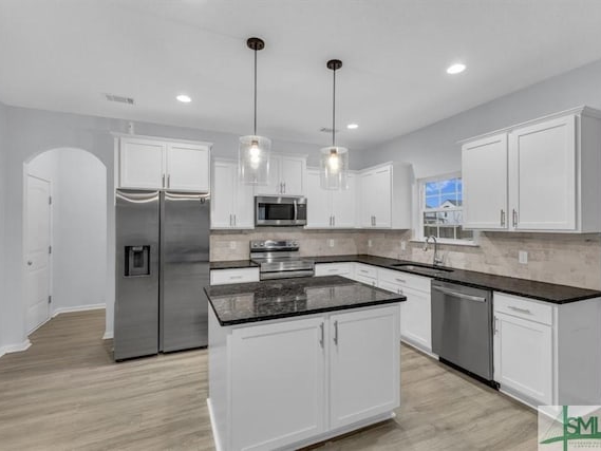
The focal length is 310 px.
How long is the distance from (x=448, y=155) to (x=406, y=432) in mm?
3057

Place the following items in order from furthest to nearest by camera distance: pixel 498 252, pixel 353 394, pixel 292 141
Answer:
1. pixel 292 141
2. pixel 498 252
3. pixel 353 394

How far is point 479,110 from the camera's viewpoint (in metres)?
3.41

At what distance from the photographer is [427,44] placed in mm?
2270

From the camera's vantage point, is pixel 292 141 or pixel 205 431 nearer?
pixel 205 431

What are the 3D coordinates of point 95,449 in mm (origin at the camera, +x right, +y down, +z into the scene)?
(-1331, 1460, 2054)

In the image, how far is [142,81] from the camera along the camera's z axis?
293 centimetres

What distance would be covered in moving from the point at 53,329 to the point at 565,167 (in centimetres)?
615

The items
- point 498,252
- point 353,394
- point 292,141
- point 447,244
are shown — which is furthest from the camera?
point 292,141

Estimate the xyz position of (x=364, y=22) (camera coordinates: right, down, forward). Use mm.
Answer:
(428, -1336, 2030)

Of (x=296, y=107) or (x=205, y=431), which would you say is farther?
(x=296, y=107)

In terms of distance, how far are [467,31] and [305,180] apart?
286 centimetres

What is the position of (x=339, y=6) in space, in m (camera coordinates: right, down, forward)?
(0.24, -1.34, 1.89)

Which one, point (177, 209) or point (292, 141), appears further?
point (292, 141)

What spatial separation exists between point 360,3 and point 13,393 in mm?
4080

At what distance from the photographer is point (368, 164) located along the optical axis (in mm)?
5454

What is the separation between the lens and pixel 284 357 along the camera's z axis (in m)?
1.86

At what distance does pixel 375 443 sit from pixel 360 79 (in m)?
2.91

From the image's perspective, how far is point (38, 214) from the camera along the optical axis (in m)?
4.46

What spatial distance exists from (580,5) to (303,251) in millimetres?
3942

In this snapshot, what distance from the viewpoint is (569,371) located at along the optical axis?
2.26 m

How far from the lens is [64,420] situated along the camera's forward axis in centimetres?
236

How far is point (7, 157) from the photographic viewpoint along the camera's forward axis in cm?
356
